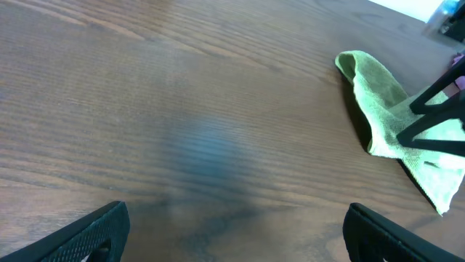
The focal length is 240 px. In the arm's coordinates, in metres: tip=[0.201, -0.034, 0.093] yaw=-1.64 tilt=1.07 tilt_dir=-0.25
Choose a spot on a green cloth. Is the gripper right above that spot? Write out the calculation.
Green cloth: at (437, 167)
Where the gripper would land: (187, 248)
Error right in the image ≈ 0.324 m
Error up in the image ≈ 0.112 m
Image right, in the arm's axes = (cos(yaw), sin(yaw)) = (cos(-1.64), sin(-1.64)) = (-0.069, -0.998)
Image up, in the arm's axes = (-sin(yaw), cos(yaw)) = (0.998, -0.069)
Move = error right × image right + error up × image up = 0.324 × (-0.069, -0.998) + 0.112 × (0.998, -0.069) = (0.089, -0.331) m
Target = tip + move = (0.201, -0.034) + (0.089, -0.331) = (0.290, -0.365) m
Length of the move = √(0.089² + (-0.331)²) = 0.343 m
Lined up (within 0.02 m)? 0.343 ≥ 0.02, so no
